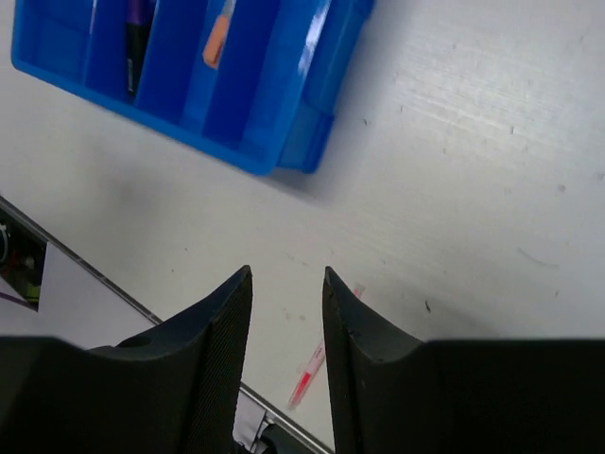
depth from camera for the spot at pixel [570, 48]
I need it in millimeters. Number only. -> 240
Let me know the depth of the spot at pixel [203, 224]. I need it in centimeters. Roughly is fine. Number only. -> 40
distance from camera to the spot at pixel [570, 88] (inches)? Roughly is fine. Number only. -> 10
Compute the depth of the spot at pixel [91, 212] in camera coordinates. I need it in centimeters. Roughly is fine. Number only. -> 49
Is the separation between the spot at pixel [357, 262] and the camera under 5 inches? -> No
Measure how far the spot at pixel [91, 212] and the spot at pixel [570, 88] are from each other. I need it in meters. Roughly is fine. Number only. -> 0.52
